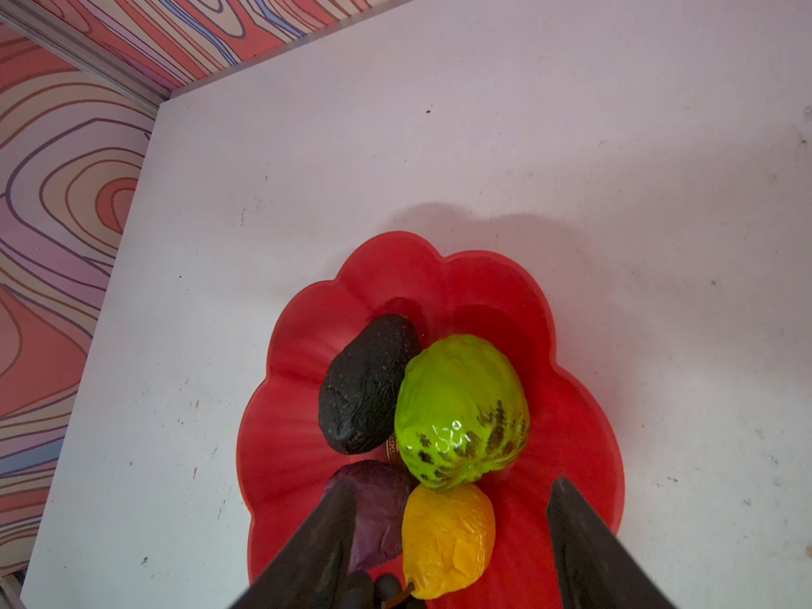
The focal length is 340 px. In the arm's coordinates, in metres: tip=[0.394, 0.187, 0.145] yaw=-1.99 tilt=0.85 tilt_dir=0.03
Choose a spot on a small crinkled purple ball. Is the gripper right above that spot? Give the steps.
Small crinkled purple ball: pixel (384, 485)
Going straight down, the gripper lands at: (538, 449)
Offset right in the image ≈ -0.091 m
Offset up in the image ≈ -0.021 m
Image right, in the arm's axes = (cos(yaw), sin(yaw)) = (cos(-1.99), sin(-1.99)) = (-0.407, -0.913)
Image up, in the arm's axes = (-sin(yaw), cos(yaw)) = (0.913, -0.407)
Move = offset right × image right + offset up × image up = -0.091 × (-0.407, -0.913) + (-0.021) × (0.913, -0.407) = (0.018, 0.092) m
Target = tip + move = (0.394, 0.187) + (0.018, 0.092) = (0.412, 0.279) m
Length of the move = √(0.018² + 0.092²) = 0.094 m
Lined up (within 0.02 m)? 0.094 ≥ 0.02, so no
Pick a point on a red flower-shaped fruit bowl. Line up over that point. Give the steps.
Red flower-shaped fruit bowl: pixel (468, 293)
Going straight down, the gripper lands at: (538, 449)
Offset right in the image ≈ -0.033 m
Offset up in the image ≈ 0.087 m
Image right, in the arm's axes = (cos(yaw), sin(yaw)) = (cos(-1.99), sin(-1.99)) = (-0.407, -0.913)
Image up, in the arm's axes = (-sin(yaw), cos(yaw)) = (0.913, -0.407)
Move = offset right × image right + offset up × image up = -0.033 × (-0.407, -0.913) + 0.087 × (0.913, -0.407) = (0.093, -0.005) m
Target = tip + move = (0.394, 0.187) + (0.093, -0.005) = (0.487, 0.182) m
Length of the move = √(0.093² + (-0.005)²) = 0.093 m
Lined up before the move (within 0.02 m)? 0.093 ≥ 0.02, so no
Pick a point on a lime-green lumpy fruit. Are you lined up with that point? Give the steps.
Lime-green lumpy fruit: pixel (462, 407)
Going straight down, the gripper lands at: (538, 449)
Offset right in the image ≈ -0.021 m
Offset up in the image ≈ 0.022 m
Image right, in the arm's axes = (cos(yaw), sin(yaw)) = (cos(-1.99), sin(-1.99)) = (-0.407, -0.913)
Image up, in the arm's axes = (-sin(yaw), cos(yaw)) = (0.913, -0.407)
Move = offset right × image right + offset up × image up = -0.021 × (-0.407, -0.913) + 0.022 × (0.913, -0.407) = (0.029, 0.010) m
Target = tip + move = (0.394, 0.187) + (0.029, 0.010) = (0.423, 0.197) m
Length of the move = √(0.029² + 0.010²) = 0.031 m
Lined up (within 0.02 m)? 0.031 ≥ 0.02, so no
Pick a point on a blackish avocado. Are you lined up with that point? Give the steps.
Blackish avocado: pixel (364, 379)
Going straight down, the gripper lands at: (538, 449)
Offset right in the image ≈ -0.096 m
Offset up in the image ≈ 0.038 m
Image right, in the arm's axes = (cos(yaw), sin(yaw)) = (cos(-1.99), sin(-1.99)) = (-0.407, -0.913)
Image up, in the arm's axes = (-sin(yaw), cos(yaw)) = (0.913, -0.407)
Move = offset right × image right + offset up × image up = -0.096 × (-0.407, -0.913) + 0.038 × (0.913, -0.407) = (0.074, 0.072) m
Target = tip + move = (0.394, 0.187) + (0.074, 0.072) = (0.468, 0.259) m
Length of the move = √(0.074² + 0.072²) = 0.103 m
Lined up (within 0.02 m)? 0.103 ≥ 0.02, so no
